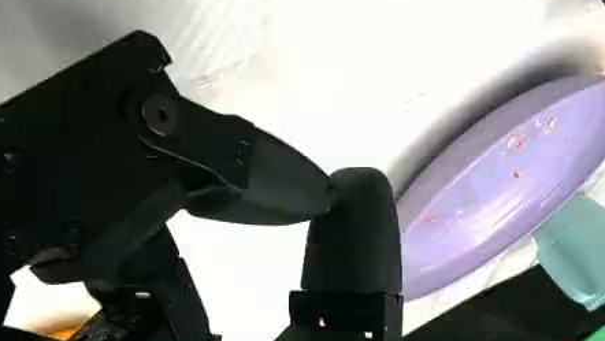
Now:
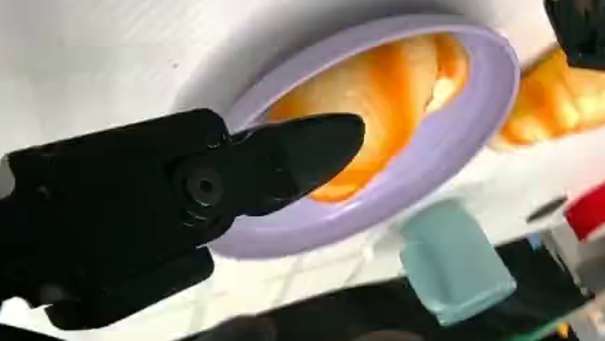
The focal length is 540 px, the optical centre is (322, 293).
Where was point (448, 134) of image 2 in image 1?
[572, 153]
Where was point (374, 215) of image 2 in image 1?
[512, 235]
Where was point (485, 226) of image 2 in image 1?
out of view
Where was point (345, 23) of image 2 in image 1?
[482, 109]
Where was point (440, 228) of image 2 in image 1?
[569, 224]
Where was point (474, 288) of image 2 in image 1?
out of view
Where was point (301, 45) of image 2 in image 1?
[449, 135]
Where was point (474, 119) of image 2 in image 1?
[596, 136]
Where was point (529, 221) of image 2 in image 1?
out of view
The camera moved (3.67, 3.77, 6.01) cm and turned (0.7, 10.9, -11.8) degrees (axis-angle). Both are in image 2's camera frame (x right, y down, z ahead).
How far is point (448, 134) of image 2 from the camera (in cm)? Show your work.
Same point in image 1: (572, 153)
Lens distortion: small
Without the rotation = (572, 153) rotated by (-0.7, -10.9, 11.8) degrees = (477, 209)
Shift in y = 209 - 134 = 75 px
Pixels from centre = 209 - 293 = -84 px
Depth = (focal length * move down - pixels from centre * move ahead) / shift = (540 * 3.77 - (-84) * 6.01) / 75 = (2035.8 - (-504.84)) / 75 = 2540.64 / 75 = 33.9 cm
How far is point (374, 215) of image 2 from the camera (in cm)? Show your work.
Same point in image 1: (512, 235)
Lens distortion: small
Without the rotation = (512, 235) rotated by (-0.7, -10.9, 11.8) degrees = (410, 272)
Shift in y = 272 - 215 = 57 px
Pixels from centre = 272 - 293 = -21 px
Depth = (focal length * move down - pixels from centre * move ahead) / shift = (540 * 3.77 - (-21) * 6.01) / 57 = (2035.8 - (-126.21)) / 57 = 2162.01 / 57 = 37.9 cm
